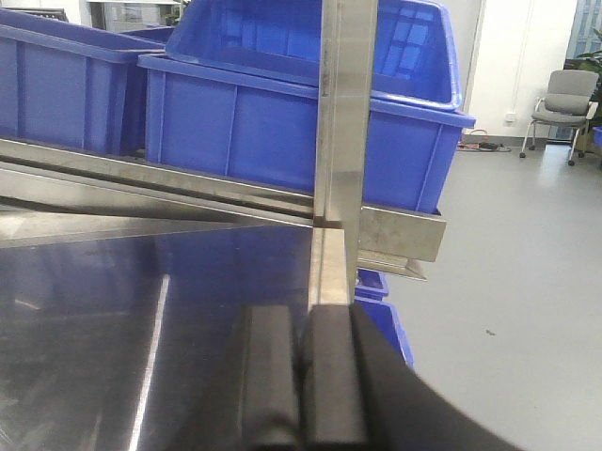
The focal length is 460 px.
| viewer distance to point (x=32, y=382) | 30.7 centimetres |
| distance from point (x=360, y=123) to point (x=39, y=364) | 41.5 centimetres |
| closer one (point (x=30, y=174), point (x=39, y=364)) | point (x=39, y=364) |
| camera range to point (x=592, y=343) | 163.1 centimetres |
